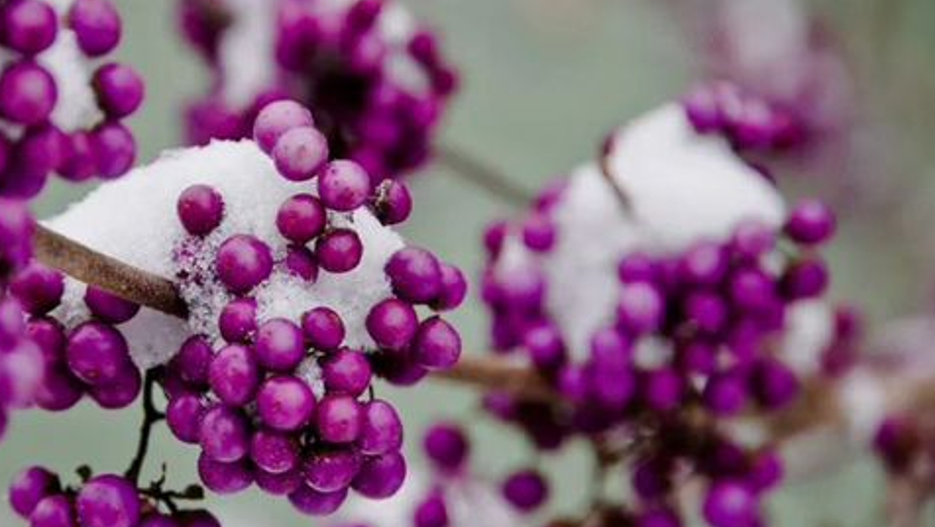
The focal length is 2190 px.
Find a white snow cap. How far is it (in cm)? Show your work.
Pixel: (250, 211)
Opposite edges: (46, 223), (384, 274)
Size in pixels = √((384 - 46)² + (274 - 223)²) = 342 px
Real size ≈ 2.6 cm
Depth = focal length · real size / size in pixels = 2190 · 2.6 / 342 = 16.6 cm
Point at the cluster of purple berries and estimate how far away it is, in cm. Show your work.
Pixel: (305, 360)
Opposite edges: (293, 502), (309, 113)
Size in pixels = √((309 - 293)² + (502 - 113)²) = 389 px
Real size ≈ 2.9 cm
Depth = focal length · real size / size in pixels = 2190 · 2.9 / 389 = 16.3 cm
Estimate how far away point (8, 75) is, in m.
0.153
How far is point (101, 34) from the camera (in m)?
0.162
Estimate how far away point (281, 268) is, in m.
0.166
